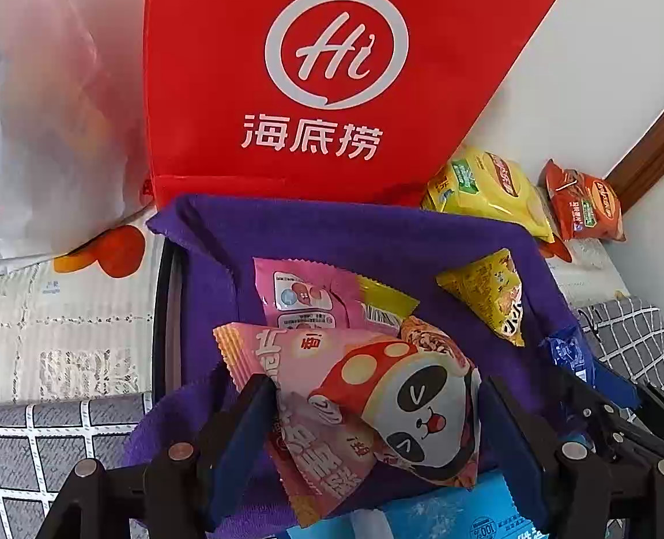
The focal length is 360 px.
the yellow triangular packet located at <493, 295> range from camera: 254 mm
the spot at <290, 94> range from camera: 199 mm
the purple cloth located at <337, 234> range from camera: 284 mm
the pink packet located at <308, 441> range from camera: 111 mm
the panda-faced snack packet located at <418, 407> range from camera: 103 mm
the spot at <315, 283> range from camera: 179 mm
